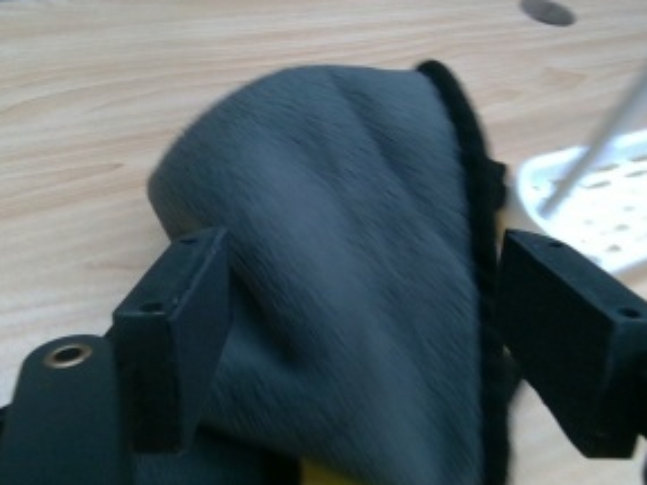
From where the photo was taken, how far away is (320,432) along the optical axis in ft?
0.411

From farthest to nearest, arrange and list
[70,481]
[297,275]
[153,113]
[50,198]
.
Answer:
[153,113] → [50,198] → [297,275] → [70,481]

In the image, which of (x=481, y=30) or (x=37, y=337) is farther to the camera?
(x=481, y=30)

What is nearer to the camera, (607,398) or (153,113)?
(607,398)

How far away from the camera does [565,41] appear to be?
0.391 meters

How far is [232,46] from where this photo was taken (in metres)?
0.322

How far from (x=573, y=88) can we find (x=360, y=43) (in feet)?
0.514

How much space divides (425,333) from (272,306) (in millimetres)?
48

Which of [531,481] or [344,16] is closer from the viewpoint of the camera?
[531,481]

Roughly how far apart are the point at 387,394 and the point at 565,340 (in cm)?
7.1

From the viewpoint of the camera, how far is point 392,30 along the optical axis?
365 mm

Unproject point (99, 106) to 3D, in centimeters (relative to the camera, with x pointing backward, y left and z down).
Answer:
(-26.8, 12.4, -7.6)

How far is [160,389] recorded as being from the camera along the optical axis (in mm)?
70

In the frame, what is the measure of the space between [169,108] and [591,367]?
0.257m

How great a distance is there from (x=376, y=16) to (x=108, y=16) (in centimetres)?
19.4

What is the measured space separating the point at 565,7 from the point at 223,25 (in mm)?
306

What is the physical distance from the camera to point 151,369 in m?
0.069

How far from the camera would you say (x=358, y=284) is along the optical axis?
141 mm

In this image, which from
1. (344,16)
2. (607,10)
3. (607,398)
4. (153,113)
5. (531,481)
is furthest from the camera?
(607,10)

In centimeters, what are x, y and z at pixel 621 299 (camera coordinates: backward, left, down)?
(-7.2, -4.4, 0.8)

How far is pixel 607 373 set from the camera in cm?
6.9

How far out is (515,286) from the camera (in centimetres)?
9.1

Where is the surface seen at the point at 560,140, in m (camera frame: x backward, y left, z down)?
(-0.307, -0.149, -0.065)
